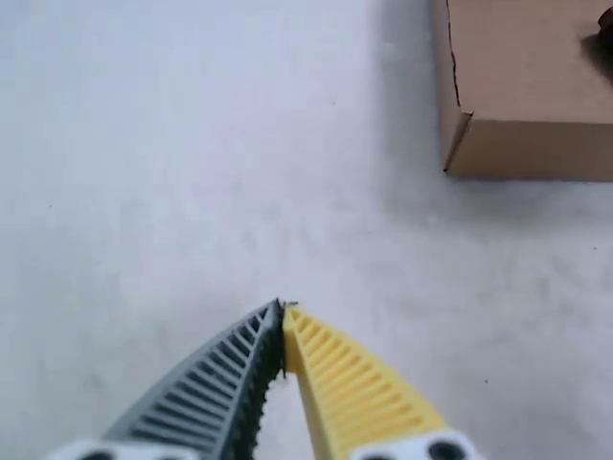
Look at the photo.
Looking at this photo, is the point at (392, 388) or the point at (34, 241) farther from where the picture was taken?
The point at (34, 241).
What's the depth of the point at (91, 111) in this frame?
Approx. 237 mm.
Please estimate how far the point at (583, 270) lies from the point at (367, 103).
Approx. 125 mm.
